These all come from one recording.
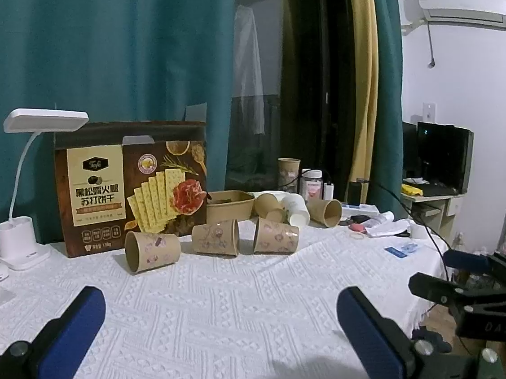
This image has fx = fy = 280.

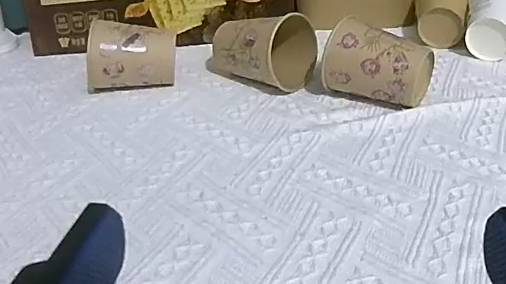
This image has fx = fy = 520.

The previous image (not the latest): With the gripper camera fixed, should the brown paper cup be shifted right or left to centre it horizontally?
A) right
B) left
A
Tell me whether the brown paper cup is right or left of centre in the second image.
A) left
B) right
B
